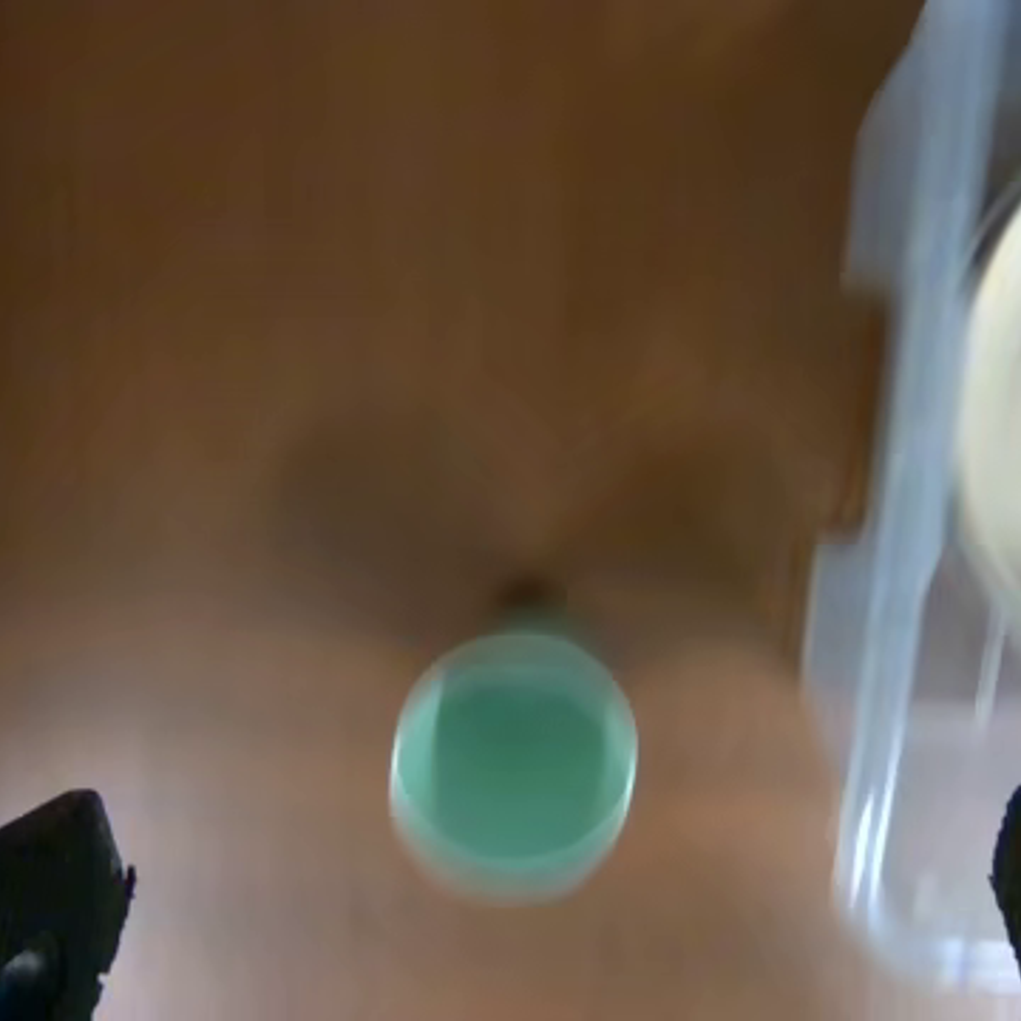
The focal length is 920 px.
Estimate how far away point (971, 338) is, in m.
0.281
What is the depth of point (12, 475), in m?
0.359
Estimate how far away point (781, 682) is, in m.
0.368
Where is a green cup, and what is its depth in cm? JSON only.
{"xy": [514, 755], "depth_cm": 32.3}
